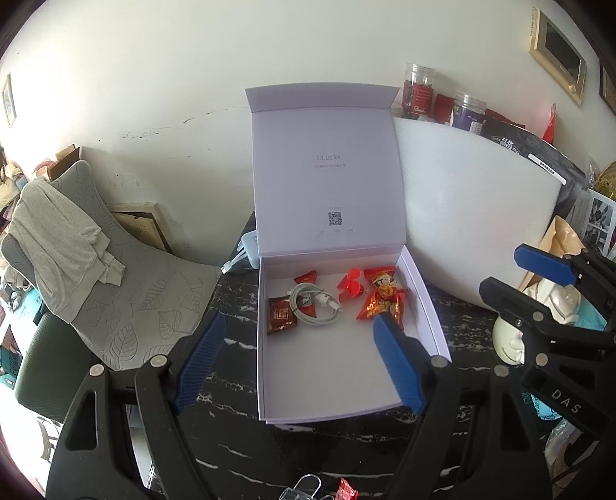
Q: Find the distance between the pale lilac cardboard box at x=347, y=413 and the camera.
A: 18.8 centimetres or so.
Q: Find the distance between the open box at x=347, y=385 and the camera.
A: 25.4 centimetres or so.
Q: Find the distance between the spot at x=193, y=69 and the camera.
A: 38.5 centimetres or so.
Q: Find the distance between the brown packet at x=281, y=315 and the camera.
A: 31.2 centimetres or so.
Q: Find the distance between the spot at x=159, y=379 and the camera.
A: 6.0 centimetres or so.
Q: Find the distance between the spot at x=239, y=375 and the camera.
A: 26.9 centimetres or so.
